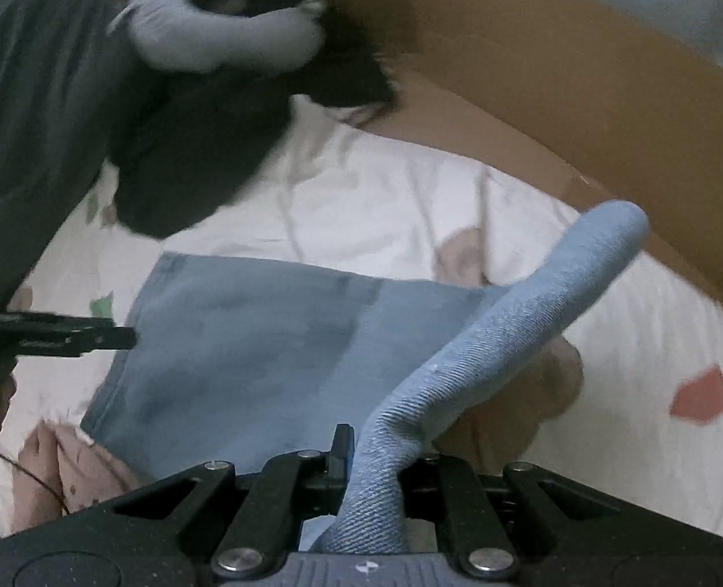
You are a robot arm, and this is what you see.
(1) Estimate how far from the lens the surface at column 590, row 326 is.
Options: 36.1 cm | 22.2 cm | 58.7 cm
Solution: 36.1 cm
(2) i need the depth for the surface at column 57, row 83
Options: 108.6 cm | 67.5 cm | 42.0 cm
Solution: 42.0 cm
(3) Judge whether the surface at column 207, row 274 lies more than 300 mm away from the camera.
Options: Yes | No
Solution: Yes
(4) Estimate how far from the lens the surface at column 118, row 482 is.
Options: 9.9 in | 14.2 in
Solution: 14.2 in
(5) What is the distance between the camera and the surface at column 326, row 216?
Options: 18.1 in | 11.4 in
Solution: 18.1 in
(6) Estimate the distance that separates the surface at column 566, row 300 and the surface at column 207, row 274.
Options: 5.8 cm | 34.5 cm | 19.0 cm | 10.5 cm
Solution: 34.5 cm
